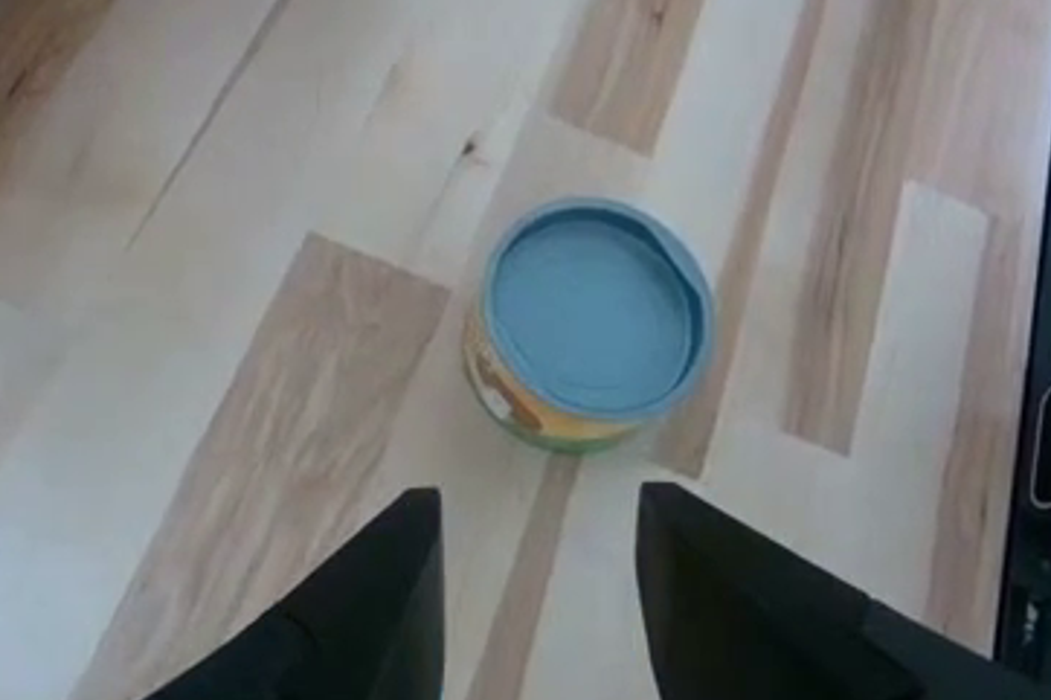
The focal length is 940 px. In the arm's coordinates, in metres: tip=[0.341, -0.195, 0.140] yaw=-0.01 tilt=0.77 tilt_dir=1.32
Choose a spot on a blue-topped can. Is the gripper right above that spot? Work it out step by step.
Blue-topped can: at (590, 329)
Going straight down, the gripper lands at: (369, 651)
Gap right in the image ~ 0.054 m
Gap up in the image ~ 0.083 m
Image right, in the arm's axes = (cos(yaw), sin(yaw)) = (cos(-0.01), sin(-0.01)) = (1.000, -0.010)
Image up, in the arm's axes = (-sin(yaw), cos(yaw)) = (0.010, 1.000)
Move = gap right * image right + gap up * image up = 0.054 * (1.000, -0.010) + 0.083 * (0.010, 1.000) = (0.055, 0.082) m
New position = tip + move = (0.341, -0.195) + (0.055, 0.082) = (0.396, -0.113) m
Distance to move = sqrt(0.055**2 + 0.082**2) = 0.099 m
Lined up (within 0.02 m)? 0.099 >= 0.02, so no
